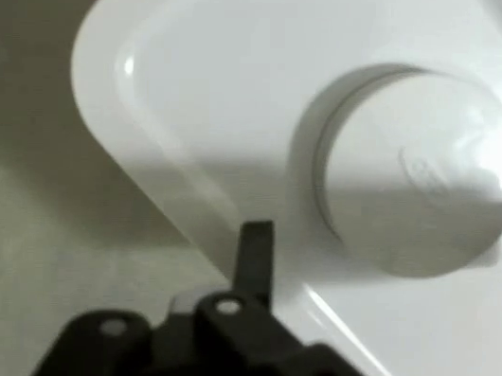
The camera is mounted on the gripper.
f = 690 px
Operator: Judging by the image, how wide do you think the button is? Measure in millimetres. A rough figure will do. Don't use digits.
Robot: Forty-three millimetres
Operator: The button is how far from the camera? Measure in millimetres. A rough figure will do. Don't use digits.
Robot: One hundred sixty-three millimetres
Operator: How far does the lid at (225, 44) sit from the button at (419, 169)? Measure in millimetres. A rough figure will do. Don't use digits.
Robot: Fifty-three millimetres
